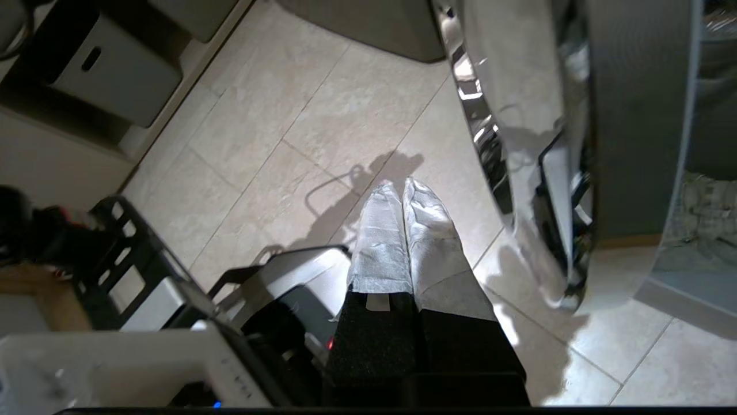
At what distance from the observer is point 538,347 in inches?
28.35

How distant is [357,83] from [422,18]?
1.044 ft

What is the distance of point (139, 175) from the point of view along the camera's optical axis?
4.368 ft

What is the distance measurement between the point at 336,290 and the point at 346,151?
0.481 meters

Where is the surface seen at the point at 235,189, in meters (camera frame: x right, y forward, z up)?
(-0.407, 1.135, 0.059)

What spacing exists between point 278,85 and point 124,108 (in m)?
0.557

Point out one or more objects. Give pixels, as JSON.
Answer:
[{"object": "black crate", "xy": [115, 253]}, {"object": "slot handle", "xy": [91, 59]}]

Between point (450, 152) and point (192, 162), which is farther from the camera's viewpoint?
point (192, 162)

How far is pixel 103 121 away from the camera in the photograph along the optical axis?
4.677ft

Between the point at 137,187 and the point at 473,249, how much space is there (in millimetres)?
1172

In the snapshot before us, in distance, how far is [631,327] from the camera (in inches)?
26.51

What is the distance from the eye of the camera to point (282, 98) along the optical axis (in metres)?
1.173

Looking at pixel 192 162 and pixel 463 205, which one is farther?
pixel 192 162

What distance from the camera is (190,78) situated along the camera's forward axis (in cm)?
134.5

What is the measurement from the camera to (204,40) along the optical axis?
4.329 ft

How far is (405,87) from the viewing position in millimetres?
1008

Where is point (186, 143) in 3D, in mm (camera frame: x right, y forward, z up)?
(-630, 1283, 226)

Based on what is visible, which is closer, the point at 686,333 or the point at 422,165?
the point at 686,333
